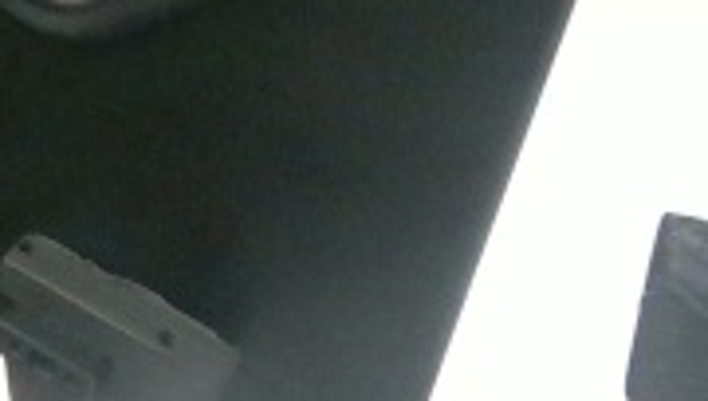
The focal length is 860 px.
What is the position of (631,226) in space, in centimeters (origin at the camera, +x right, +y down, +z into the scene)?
(10.2, 1.0, 34.4)

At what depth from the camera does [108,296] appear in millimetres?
136

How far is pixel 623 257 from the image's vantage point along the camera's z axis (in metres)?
0.334

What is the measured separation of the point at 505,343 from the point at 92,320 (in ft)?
0.651

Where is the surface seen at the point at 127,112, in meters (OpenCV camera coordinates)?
(-0.036, -0.014, 0.133)

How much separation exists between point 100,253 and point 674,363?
0.296 ft

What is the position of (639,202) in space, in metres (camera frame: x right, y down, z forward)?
(0.107, 0.001, 0.354)

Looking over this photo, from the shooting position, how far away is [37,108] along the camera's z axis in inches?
5.27

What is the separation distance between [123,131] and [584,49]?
0.332 m

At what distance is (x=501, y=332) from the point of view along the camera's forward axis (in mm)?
308

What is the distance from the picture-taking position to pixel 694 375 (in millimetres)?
89

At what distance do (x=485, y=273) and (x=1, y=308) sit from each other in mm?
224

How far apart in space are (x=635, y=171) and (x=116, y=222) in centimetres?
27.2

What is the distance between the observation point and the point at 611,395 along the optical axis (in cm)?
29.1

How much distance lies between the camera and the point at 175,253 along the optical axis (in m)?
0.144

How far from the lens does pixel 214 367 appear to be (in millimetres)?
138

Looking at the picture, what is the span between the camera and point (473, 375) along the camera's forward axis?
295mm
